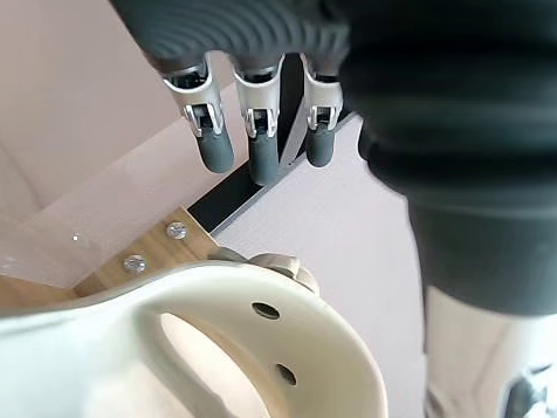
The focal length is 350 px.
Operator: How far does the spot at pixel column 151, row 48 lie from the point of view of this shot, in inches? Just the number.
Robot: 2.7
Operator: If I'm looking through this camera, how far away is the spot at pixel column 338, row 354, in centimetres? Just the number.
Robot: 11.8
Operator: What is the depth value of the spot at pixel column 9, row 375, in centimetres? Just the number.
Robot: 9.9
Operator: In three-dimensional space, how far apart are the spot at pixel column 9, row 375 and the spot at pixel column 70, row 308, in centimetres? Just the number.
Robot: 2.3
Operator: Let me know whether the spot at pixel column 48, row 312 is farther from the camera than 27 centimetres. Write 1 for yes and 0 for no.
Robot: 0
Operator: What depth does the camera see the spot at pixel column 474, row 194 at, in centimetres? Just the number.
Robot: 4.5
